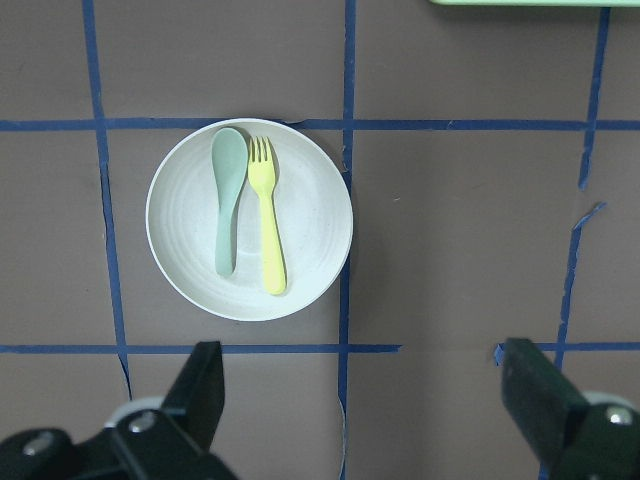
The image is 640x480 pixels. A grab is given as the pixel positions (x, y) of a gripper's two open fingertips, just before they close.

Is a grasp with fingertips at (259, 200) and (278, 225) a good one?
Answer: No

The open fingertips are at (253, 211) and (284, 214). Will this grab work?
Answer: Yes

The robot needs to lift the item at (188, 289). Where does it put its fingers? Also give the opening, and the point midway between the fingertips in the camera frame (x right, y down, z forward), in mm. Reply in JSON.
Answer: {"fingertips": [[250, 221], [287, 223]], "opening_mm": 37, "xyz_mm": [-59, -16, 470]}

